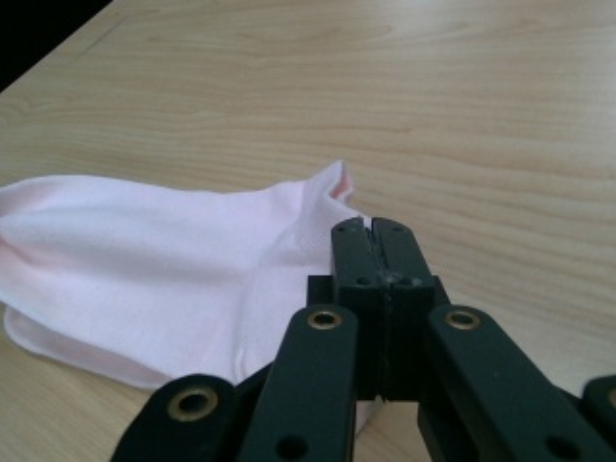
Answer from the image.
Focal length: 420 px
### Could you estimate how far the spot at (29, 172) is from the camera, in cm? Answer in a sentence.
In camera coordinates, the spot at (29, 172) has a depth of 32.8 cm.

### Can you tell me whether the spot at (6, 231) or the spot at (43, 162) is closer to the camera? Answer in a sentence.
Between the spot at (6, 231) and the spot at (43, 162), the one closer to the camera is the spot at (6, 231).

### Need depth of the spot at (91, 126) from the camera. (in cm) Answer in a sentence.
The spot at (91, 126) lies at roughly 34.0 cm from the camera.

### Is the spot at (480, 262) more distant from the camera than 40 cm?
no

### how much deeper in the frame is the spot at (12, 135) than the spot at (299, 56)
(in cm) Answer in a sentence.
From the viewpoint, the spot at (12, 135) is farther than the spot at (299, 56) by approximately 9.1 cm.

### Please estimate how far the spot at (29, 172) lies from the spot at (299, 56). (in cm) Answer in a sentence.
The Euclidean distance from the spot at (29, 172) to the spot at (299, 56) measures 22.2 cm.

